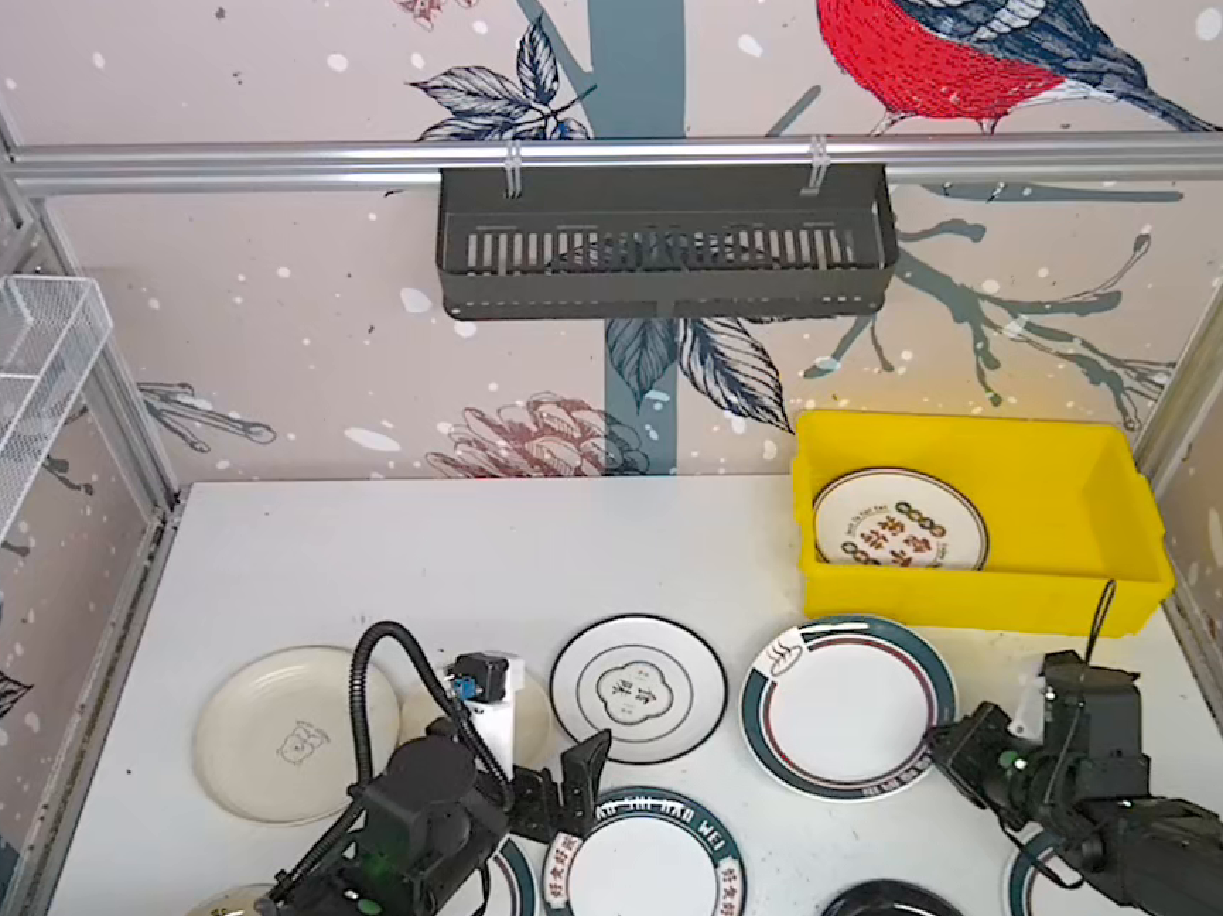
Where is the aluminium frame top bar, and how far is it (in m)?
(430, 174), 0.944 m
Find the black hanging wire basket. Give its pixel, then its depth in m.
(516, 255), 0.967 m
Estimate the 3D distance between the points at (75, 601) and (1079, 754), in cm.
101.1
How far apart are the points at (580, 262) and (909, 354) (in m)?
0.39
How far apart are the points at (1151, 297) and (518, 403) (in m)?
0.70
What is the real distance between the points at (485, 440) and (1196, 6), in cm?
82.0
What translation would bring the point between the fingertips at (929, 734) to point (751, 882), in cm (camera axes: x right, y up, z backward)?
-16.6, -12.7, 2.7
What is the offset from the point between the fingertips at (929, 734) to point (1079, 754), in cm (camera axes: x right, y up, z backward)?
3.4, 2.0, 21.9
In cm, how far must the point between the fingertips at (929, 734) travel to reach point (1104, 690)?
23.6
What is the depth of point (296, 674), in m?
1.04
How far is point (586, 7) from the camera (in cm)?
90.0
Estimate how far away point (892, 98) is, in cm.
95.7
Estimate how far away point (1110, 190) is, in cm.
101.6
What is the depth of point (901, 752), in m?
0.95
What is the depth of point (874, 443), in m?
1.22
